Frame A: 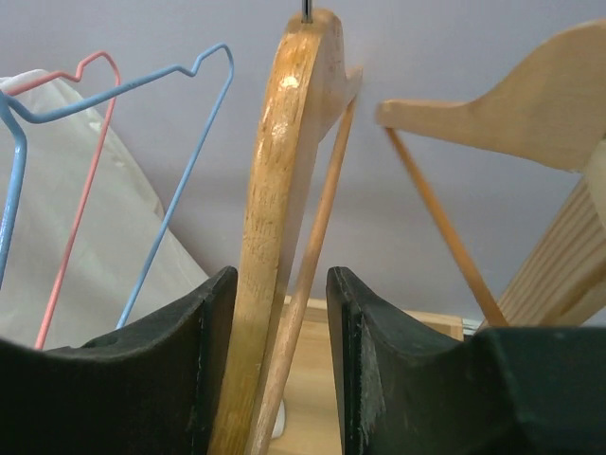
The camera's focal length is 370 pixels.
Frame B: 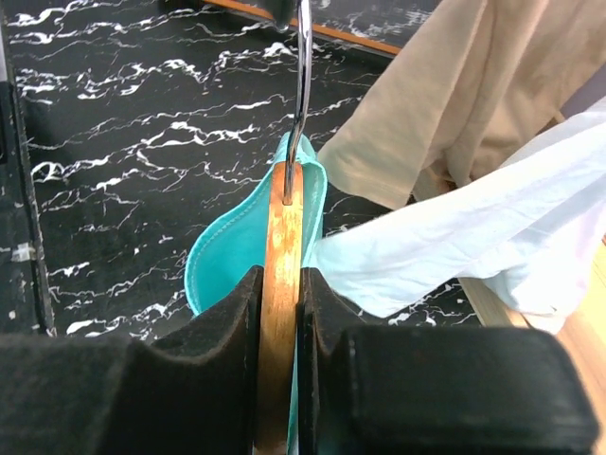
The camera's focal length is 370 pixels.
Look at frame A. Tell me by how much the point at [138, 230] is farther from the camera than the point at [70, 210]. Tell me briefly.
Just about 9.1 cm.
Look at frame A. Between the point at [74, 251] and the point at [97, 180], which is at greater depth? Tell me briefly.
Probably the point at [97, 180].
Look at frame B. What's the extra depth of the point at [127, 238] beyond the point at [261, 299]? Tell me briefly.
By about 32.0 cm.
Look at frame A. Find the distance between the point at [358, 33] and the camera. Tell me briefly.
The camera is 30.7 cm from the point at [358, 33].
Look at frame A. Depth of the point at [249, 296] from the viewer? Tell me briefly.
About 9.8 cm.
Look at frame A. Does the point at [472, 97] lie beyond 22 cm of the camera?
yep
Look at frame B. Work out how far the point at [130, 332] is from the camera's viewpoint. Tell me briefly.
Roughly 39.8 cm.
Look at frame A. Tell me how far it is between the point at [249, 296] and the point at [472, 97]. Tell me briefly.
30.7 cm
